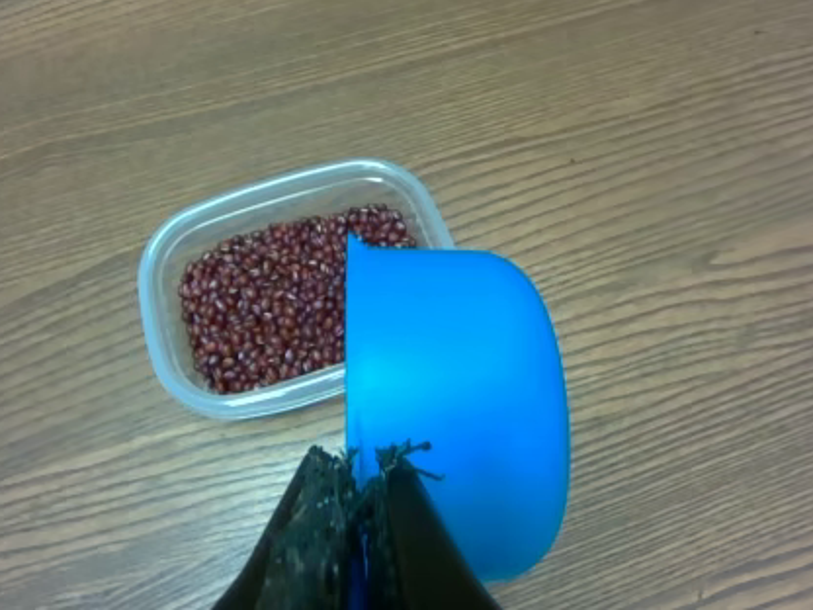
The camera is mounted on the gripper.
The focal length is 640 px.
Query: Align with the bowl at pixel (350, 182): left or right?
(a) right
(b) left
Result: b
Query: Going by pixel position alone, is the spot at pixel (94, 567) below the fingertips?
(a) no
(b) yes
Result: b
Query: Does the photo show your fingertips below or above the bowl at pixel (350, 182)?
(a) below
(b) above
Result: a
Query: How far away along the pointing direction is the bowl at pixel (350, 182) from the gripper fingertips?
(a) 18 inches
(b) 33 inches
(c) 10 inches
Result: c
